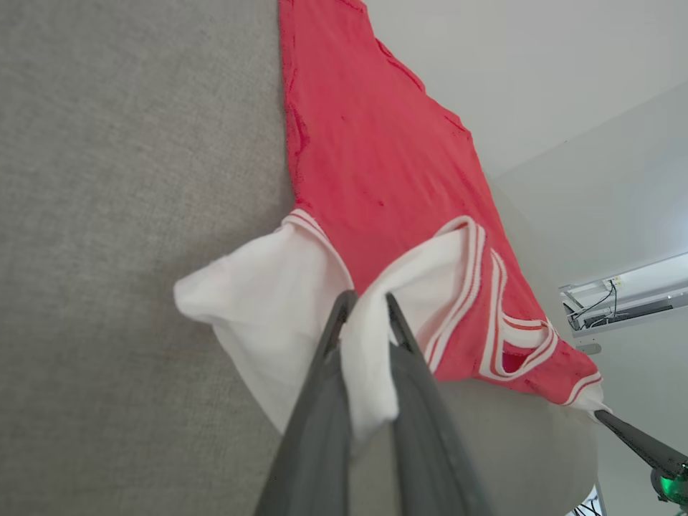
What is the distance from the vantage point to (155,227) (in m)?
0.145

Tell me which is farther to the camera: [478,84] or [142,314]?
[478,84]

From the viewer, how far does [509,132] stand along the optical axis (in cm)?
72.4

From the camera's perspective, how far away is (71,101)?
13.8 cm

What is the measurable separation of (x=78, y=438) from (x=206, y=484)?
0.161 feet

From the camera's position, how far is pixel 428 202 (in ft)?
0.918

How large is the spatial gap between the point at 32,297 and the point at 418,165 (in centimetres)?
25.8

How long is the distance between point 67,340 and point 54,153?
66 mm

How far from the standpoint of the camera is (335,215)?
0.198 m

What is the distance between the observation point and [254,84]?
0.204m

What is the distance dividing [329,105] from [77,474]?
8.69 inches

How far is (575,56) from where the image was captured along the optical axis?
0.571 metres

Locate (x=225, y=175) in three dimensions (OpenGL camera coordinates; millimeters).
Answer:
(-56, 40, -172)

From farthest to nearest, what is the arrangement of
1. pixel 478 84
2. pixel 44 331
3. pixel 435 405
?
pixel 478 84 > pixel 44 331 > pixel 435 405

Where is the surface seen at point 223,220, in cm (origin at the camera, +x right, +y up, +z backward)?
(-5.5, 1.7, -16.4)

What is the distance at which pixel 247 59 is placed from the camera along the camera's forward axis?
20.8cm

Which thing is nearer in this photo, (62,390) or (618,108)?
(62,390)

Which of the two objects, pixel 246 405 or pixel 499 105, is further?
pixel 499 105

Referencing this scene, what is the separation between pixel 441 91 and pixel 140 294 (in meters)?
0.655

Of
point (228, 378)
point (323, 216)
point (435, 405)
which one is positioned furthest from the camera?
point (323, 216)

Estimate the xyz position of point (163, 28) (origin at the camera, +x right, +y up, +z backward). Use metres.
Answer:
(-0.090, 0.115, -0.176)

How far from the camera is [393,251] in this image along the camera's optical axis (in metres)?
0.220

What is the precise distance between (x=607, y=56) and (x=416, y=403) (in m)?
0.768
